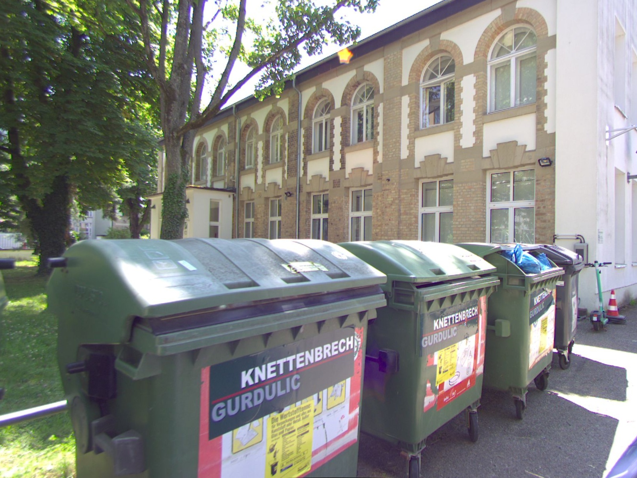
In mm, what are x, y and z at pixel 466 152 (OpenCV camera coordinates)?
(3878, -2195, 10200)

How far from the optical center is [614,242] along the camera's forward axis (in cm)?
862

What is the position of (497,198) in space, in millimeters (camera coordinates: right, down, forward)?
(4787, -1053, 10330)

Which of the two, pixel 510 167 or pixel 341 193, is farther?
pixel 341 193

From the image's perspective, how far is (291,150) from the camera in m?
15.8

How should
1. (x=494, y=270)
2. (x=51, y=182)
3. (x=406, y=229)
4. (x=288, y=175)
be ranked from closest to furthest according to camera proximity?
(x=494, y=270) < (x=406, y=229) < (x=51, y=182) < (x=288, y=175)

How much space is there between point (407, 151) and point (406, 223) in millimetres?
2056

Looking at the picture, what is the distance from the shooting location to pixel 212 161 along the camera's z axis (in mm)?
21183

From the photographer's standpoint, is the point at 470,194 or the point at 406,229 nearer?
the point at 470,194

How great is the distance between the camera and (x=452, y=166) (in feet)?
34.4

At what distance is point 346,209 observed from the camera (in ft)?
44.9

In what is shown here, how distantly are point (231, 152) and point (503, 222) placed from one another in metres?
13.4

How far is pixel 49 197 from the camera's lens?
14.4 meters

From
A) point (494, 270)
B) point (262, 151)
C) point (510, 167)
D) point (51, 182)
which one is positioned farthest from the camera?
point (262, 151)

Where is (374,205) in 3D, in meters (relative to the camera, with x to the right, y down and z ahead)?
(1.78, -1.04, 12.58)

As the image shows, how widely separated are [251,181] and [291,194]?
11.3 feet

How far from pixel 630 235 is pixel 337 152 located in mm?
8888

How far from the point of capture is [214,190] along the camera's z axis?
60.8 ft

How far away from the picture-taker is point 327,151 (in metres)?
14.3

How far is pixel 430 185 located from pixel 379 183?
1577mm

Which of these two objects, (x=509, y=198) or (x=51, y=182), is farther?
(x=51, y=182)

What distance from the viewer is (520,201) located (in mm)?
9396

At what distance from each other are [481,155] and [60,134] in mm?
12103
